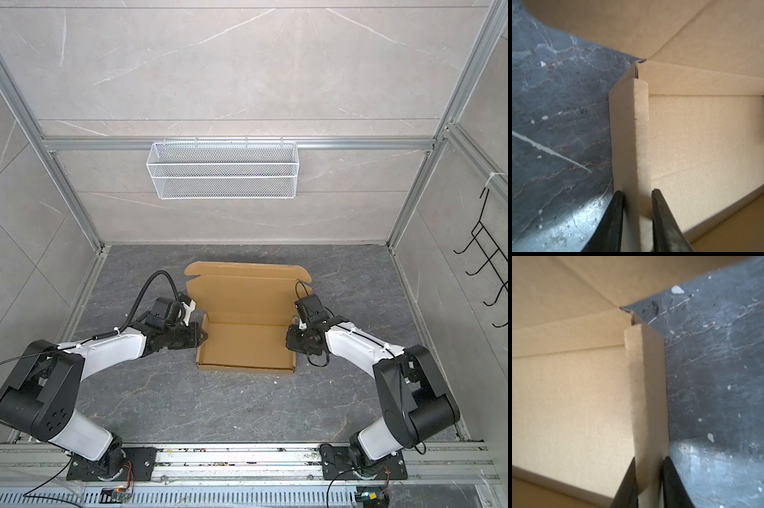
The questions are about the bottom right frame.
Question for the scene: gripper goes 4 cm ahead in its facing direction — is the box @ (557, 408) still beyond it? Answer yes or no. yes
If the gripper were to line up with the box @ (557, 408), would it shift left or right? I'd say left.
